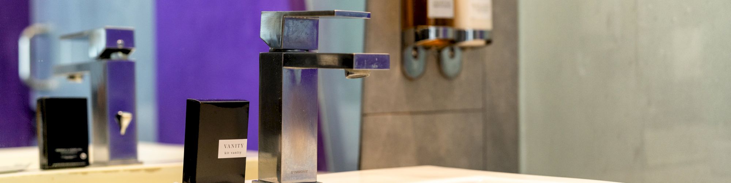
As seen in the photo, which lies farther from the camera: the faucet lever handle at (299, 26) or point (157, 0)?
point (157, 0)
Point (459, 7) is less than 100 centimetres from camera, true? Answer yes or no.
no
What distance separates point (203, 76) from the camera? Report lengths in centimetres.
118.3 centimetres
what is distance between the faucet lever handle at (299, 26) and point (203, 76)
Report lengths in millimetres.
249 millimetres
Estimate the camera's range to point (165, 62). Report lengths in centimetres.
115.2 centimetres
